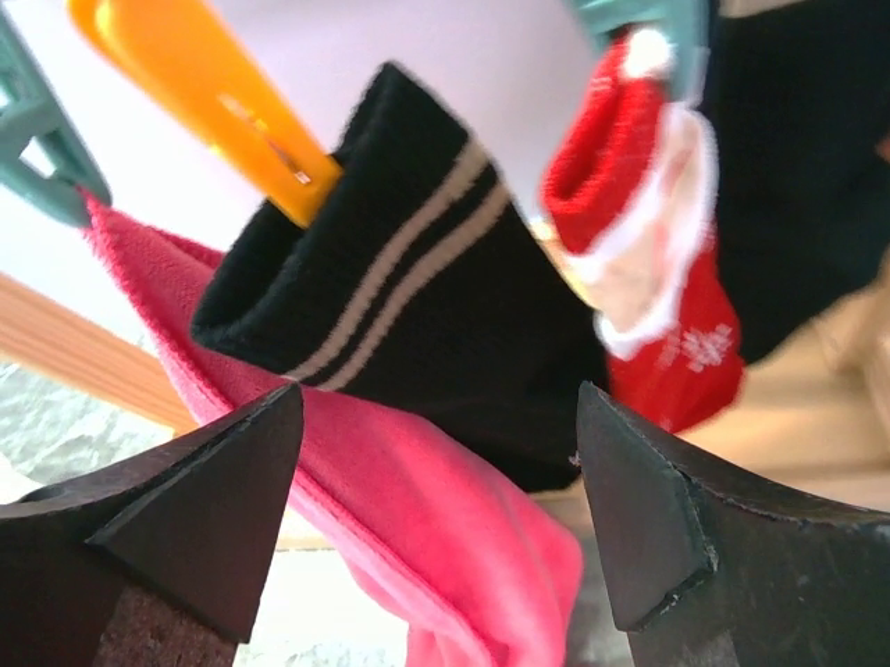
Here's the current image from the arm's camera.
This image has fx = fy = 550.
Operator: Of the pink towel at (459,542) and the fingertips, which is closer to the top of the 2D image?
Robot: The fingertips
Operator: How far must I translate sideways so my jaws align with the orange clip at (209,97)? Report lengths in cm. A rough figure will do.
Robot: Left: 4cm
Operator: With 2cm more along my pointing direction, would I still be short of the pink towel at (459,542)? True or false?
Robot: False
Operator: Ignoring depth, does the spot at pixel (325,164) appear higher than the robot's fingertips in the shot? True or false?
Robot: True
